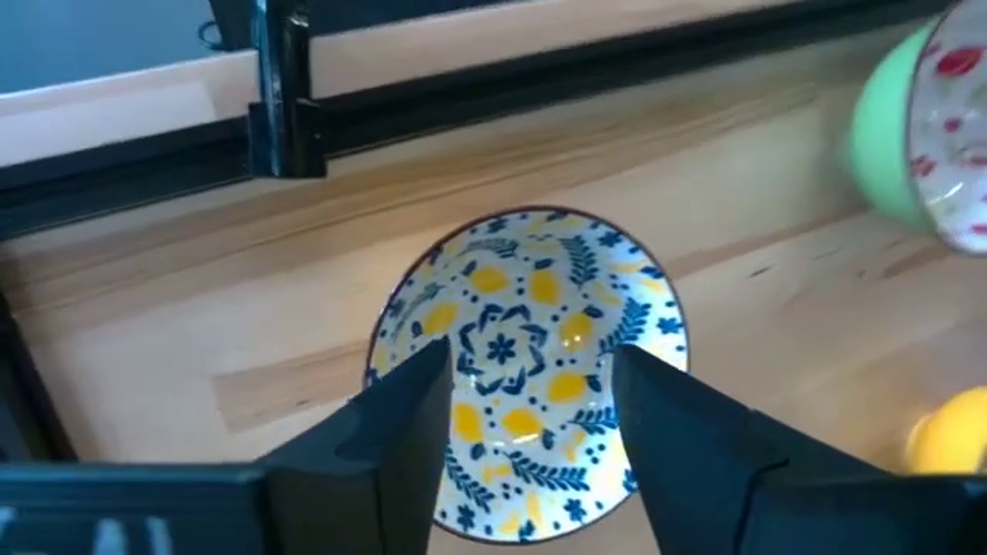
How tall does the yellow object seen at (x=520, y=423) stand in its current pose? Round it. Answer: 2 cm.
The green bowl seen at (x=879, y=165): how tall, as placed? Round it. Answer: 5 cm.
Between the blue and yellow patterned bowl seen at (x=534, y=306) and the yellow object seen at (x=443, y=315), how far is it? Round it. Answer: 4 cm.
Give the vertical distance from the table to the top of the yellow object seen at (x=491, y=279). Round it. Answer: 2 cm.
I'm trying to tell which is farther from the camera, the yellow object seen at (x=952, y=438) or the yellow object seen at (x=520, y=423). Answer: The yellow object seen at (x=952, y=438).
